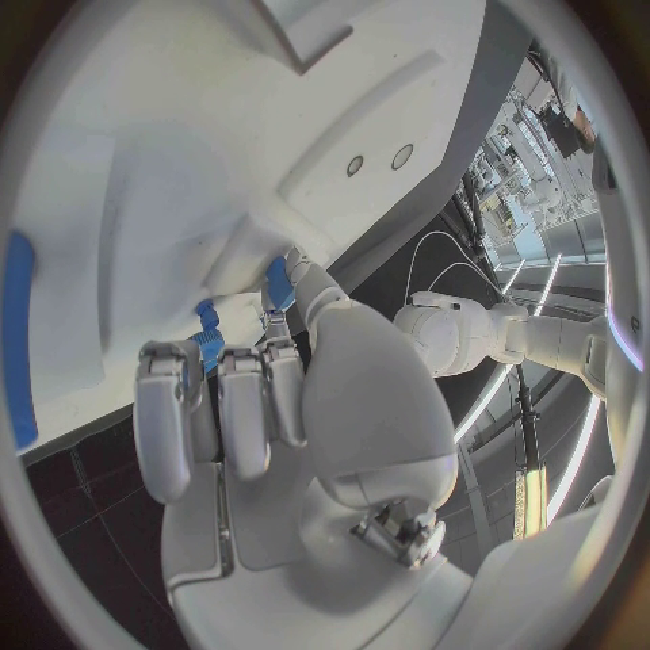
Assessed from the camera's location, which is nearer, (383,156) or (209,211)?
(209,211)

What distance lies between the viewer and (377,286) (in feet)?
2.103

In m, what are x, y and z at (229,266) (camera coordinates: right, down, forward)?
(-0.054, -0.028, 0.101)

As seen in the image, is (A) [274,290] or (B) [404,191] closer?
(A) [274,290]

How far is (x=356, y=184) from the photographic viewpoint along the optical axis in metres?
0.112

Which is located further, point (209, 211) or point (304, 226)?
point (304, 226)

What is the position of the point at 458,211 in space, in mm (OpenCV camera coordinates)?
(554, -357, 548)

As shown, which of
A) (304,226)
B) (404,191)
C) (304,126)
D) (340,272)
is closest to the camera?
(304,126)

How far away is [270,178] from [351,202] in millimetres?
75

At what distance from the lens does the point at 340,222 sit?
0.147 meters

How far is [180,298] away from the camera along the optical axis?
0.319 ft

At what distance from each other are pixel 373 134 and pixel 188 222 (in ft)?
0.326

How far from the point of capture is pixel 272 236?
10.8cm

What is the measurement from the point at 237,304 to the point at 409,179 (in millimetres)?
203

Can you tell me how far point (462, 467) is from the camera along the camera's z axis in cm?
177.2

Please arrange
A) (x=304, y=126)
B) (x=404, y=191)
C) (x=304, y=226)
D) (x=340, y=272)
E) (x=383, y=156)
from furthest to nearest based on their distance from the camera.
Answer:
(x=340, y=272), (x=404, y=191), (x=304, y=226), (x=383, y=156), (x=304, y=126)

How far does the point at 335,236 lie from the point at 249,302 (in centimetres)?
10.0

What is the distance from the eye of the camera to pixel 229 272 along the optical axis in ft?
0.344

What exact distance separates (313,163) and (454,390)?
4.536 feet

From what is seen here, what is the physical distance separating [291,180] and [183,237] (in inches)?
2.27

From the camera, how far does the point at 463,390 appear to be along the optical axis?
1014 millimetres

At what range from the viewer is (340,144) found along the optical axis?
73 millimetres

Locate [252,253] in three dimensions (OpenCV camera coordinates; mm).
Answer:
(-41, -35, 107)
